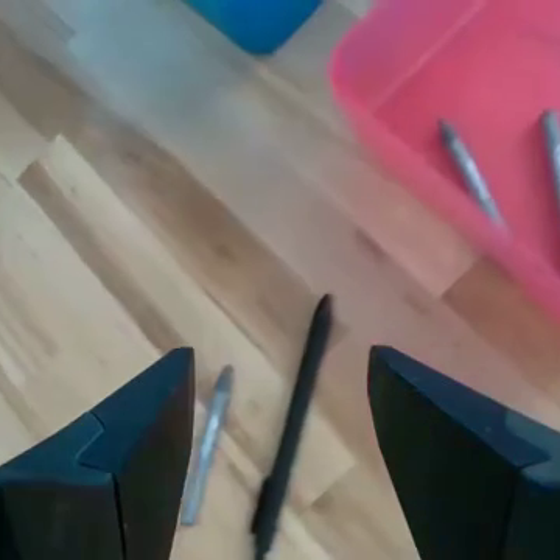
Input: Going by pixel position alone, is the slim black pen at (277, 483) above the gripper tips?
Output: no
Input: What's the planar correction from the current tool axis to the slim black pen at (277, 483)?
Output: right: 8 mm, down: 136 mm
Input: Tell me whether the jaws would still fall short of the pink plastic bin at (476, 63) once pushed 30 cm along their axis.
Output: no
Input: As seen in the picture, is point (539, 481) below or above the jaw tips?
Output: below
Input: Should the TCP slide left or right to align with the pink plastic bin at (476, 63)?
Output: right
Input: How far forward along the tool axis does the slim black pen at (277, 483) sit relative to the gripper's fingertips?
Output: 115 mm
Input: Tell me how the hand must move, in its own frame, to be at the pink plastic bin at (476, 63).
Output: right: 118 mm, up: 71 mm, forward: 203 mm
